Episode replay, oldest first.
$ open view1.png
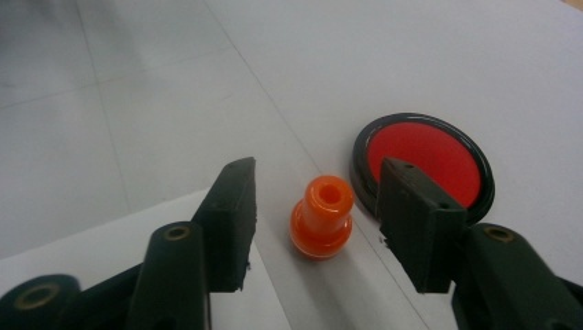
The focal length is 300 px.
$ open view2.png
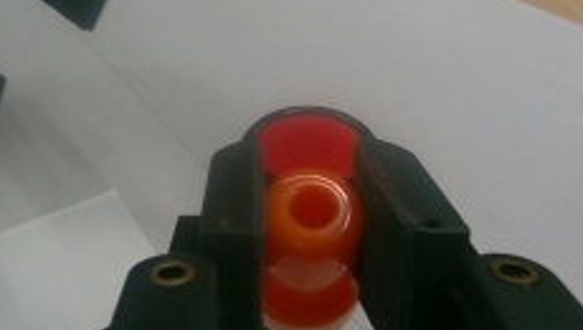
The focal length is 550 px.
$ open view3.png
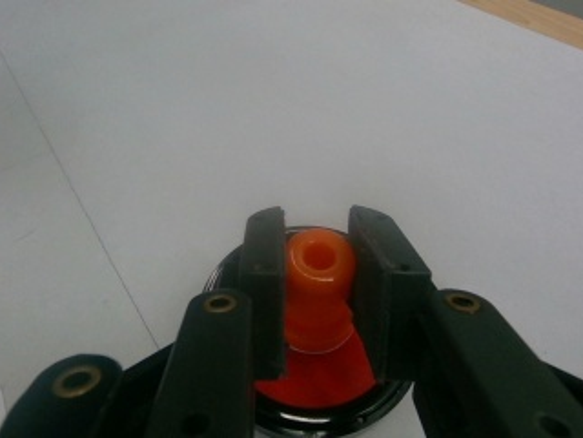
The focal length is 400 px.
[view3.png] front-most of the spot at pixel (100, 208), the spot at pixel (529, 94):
The spot at pixel (100, 208).
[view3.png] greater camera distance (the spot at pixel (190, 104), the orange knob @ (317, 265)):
The spot at pixel (190, 104).
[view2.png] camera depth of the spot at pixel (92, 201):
255 mm.
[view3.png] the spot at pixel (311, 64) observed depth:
238 mm.
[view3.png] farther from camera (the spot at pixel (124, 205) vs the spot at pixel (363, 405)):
The spot at pixel (124, 205).
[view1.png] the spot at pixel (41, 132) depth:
162 mm.
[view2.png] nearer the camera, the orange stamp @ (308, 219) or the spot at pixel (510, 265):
The spot at pixel (510, 265).
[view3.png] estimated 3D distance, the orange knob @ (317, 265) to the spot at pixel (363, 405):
40 mm.
